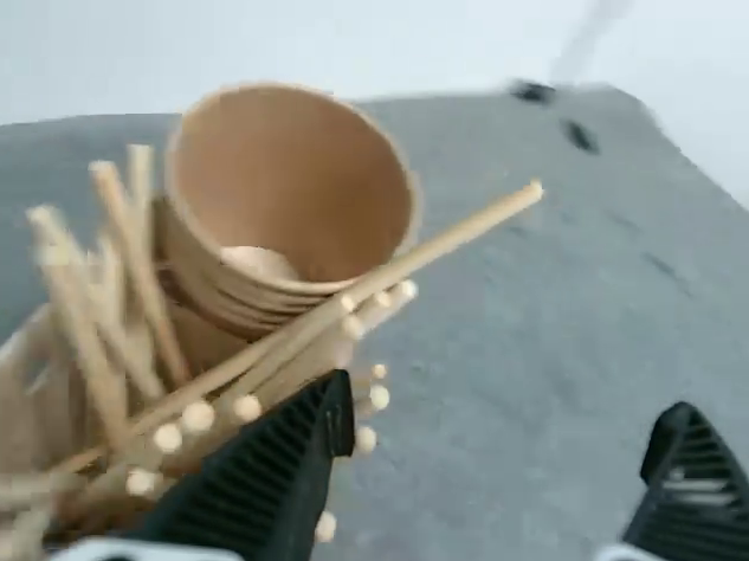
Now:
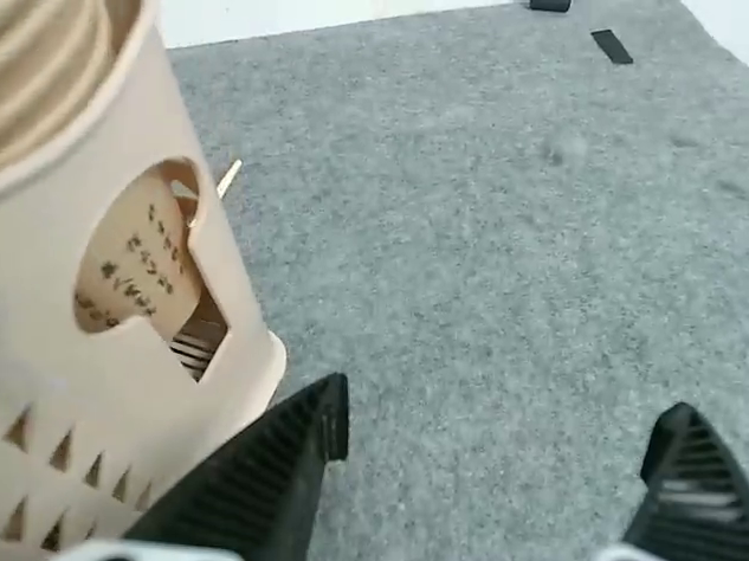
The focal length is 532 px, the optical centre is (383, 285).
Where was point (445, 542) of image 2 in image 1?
[408, 509]
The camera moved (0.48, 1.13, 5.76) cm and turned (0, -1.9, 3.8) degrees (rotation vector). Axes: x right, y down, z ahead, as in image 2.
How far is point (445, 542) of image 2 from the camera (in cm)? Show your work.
In image 1: (408, 509)
Lens distortion: small
Corrected for the turn = (408, 509) rotated by (0, 1.9, -3.8) degrees = (441, 507)
Shift in y = 507 - 542 = -35 px
Pixels from centre = 507 - 285 = 222 px
Depth = (focal length * move down - pixels from centre * move ahead) / shift = (532 * 1.13 - 222 * 5.76) / (-35) = (601.16 - 1278.72) / (-35) = -677.56 / (-35) = 19.4 cm
